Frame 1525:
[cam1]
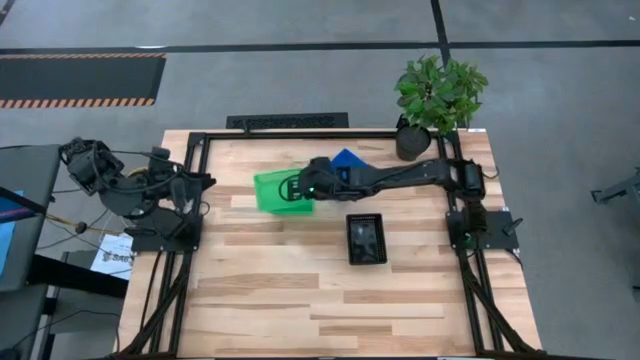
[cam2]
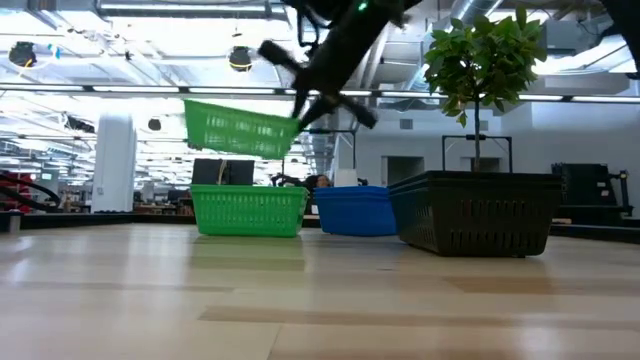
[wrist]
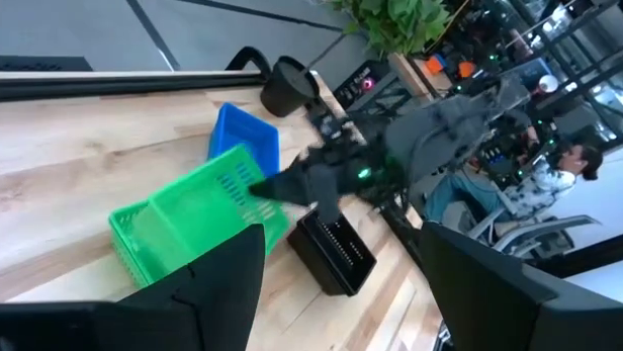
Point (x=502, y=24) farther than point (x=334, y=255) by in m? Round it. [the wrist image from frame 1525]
3.2 m

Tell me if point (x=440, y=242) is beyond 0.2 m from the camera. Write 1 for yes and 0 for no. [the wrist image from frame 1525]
0

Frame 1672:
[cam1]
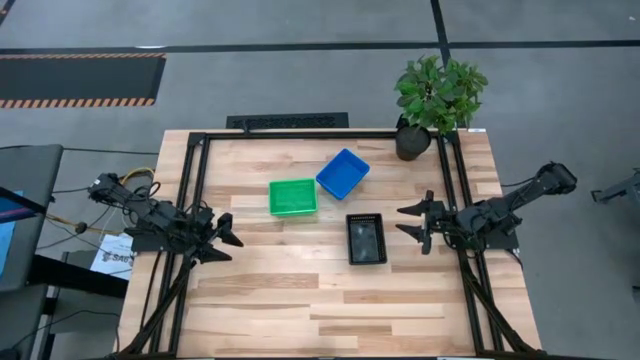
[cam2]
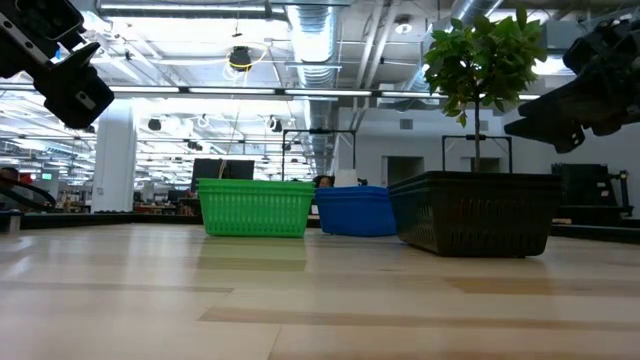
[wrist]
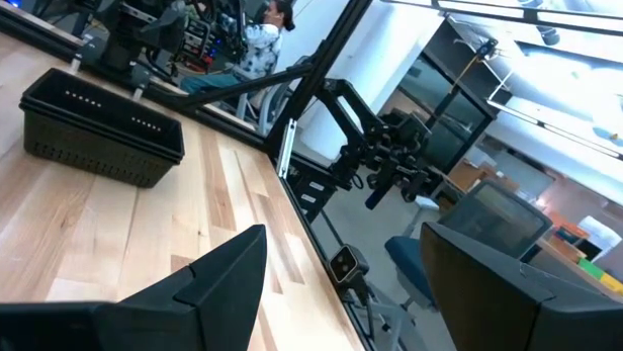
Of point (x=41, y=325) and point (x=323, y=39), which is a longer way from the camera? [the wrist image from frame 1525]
point (x=323, y=39)

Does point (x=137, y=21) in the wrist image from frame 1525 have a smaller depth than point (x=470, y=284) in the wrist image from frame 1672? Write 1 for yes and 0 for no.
0

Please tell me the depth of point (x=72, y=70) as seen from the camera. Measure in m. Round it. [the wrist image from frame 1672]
0.6 m

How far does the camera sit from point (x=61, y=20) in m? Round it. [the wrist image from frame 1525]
1.6 m

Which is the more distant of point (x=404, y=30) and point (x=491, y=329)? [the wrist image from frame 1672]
point (x=404, y=30)

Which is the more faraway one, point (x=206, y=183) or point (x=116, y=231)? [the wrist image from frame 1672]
point (x=206, y=183)

